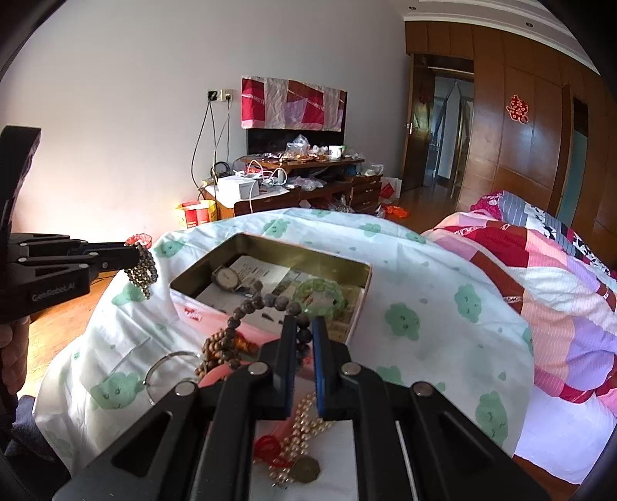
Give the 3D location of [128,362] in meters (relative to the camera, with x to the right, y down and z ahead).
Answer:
(-0.177, 0.103, 0.179)

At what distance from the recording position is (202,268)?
28.6 centimetres

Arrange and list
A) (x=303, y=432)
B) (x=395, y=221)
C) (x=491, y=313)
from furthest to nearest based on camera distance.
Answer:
1. (x=395, y=221)
2. (x=491, y=313)
3. (x=303, y=432)

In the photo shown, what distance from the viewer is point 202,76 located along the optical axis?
105.2 cm

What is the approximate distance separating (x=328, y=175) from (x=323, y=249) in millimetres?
1513

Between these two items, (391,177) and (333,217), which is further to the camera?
(391,177)

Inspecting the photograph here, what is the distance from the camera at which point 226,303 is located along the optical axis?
28.1 centimetres

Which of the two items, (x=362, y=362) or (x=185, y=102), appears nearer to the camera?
(x=362, y=362)

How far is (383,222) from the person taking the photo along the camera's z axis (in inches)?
19.25

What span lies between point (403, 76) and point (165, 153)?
9.598 ft

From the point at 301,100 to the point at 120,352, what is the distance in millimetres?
1756

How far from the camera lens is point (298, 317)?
12.9 cm

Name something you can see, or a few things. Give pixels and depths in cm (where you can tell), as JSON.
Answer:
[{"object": "brown wooden bead strand", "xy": [266, 301]}, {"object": "wristwatch", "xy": [228, 278], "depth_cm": 29.9}]

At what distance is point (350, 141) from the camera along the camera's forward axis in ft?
6.797

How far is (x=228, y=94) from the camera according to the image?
3.996 feet

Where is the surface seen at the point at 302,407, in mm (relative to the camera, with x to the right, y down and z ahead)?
(1, 122, 173)

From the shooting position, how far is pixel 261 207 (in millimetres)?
1272

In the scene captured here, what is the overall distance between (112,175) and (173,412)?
1566 millimetres
